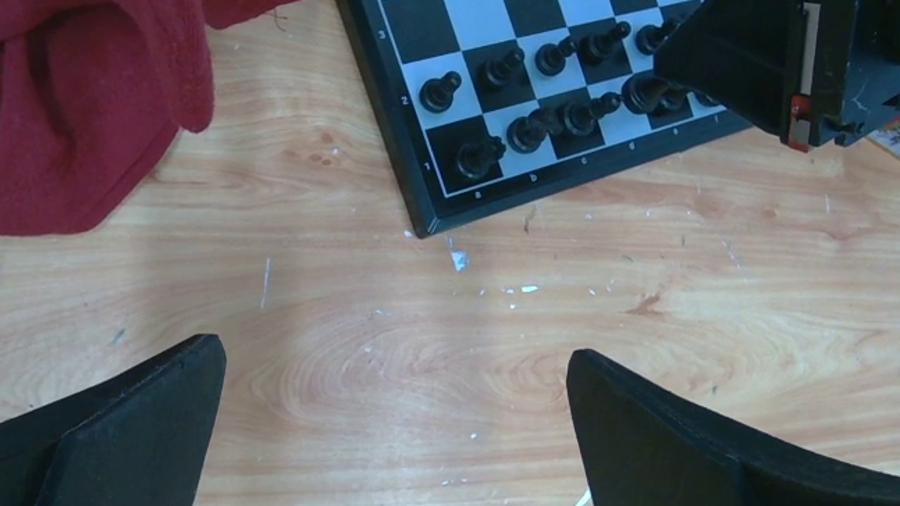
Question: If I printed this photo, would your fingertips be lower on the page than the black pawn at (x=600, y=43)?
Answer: Yes.

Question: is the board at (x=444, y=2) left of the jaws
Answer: No.

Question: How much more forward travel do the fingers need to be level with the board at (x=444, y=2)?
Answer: 20.4cm.

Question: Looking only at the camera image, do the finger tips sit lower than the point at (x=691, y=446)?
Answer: No.

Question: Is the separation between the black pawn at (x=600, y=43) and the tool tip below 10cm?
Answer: No.

